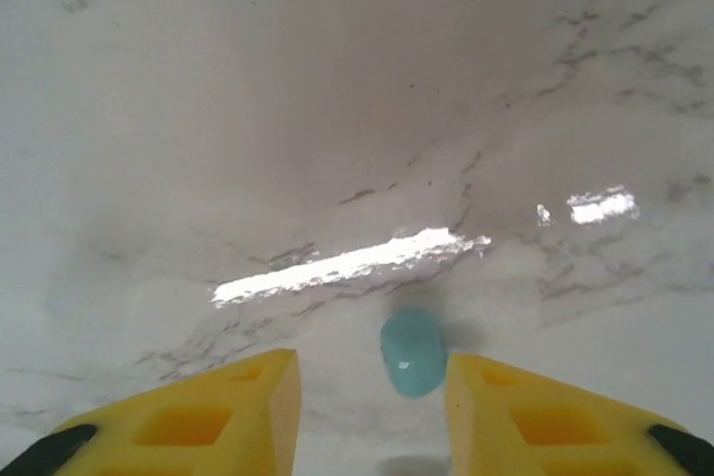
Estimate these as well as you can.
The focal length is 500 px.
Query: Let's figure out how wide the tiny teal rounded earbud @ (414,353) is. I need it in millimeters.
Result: approximately 15 millimeters
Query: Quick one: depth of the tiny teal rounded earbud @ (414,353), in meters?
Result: approximately 0.116 meters
